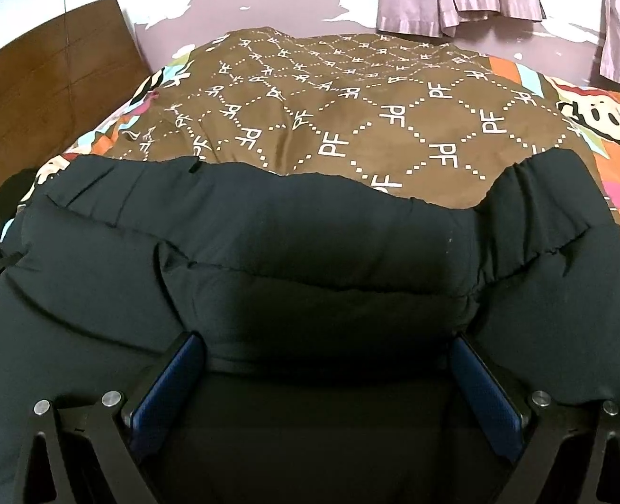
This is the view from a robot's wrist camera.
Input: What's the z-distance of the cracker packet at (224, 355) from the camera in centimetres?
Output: I can't find the cracker packet in this picture.
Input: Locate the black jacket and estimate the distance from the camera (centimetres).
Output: (313, 247), 11.9 centimeters
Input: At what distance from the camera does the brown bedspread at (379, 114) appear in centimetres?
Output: 25.0 centimeters
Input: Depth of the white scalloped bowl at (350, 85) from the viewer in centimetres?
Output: The camera can't see the white scalloped bowl from here.
